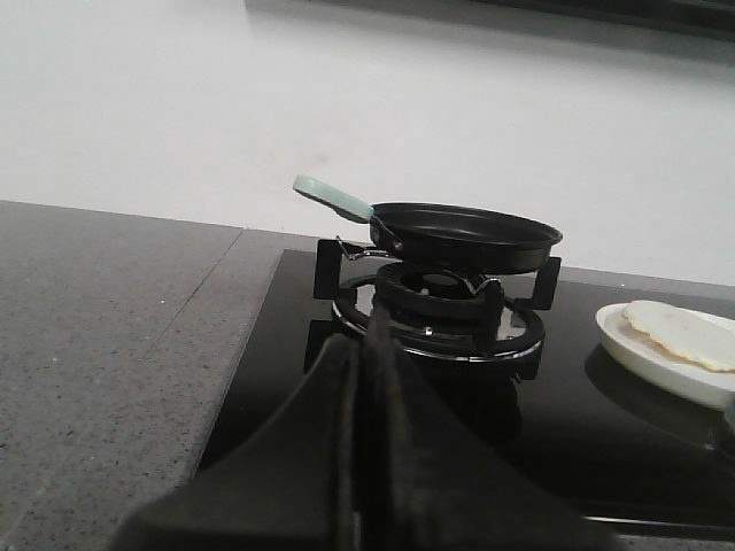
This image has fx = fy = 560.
What depth would a depth sensor at the camera report for pixel (561, 44)?
Answer: 68.2 cm
What is the distance between the camera and the egg @ (686, 333)?
Answer: 45.2 cm
Order the plate @ (643, 350) and pixel (217, 403) by distance to the camera: which is closest?
Answer: Pixel (217, 403)
Report the depth value at pixel (461, 359).
Answer: 39.8 cm
Measure how much further back pixel (204, 132) is relative to pixel (674, 365).
Answer: 28.6 cm
More than 110 cm between the camera and pixel (593, 140)?
Answer: No
What is the Euclidean distance between the plate @ (643, 350) and the egg @ (686, 333)?
Answer: 5.7 cm
What's the depth of pixel (656, 411) in this frame?
Answer: 37.6 cm
